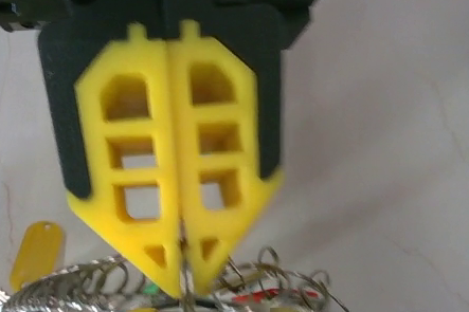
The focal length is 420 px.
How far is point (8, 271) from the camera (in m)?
0.25
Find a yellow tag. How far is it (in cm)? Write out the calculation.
Position in the image: (39, 250)
Edges: (18, 250), (56, 265)
Size in the image = sqrt((56 - 18)^2 + (265 - 250)^2) = 41 px
True size ≈ 2.5 cm
Distance = focal length * true size / size in the image = 420 * 2.5 / 41 = 25.6 cm
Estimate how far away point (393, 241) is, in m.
0.31
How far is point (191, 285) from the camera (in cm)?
10.3
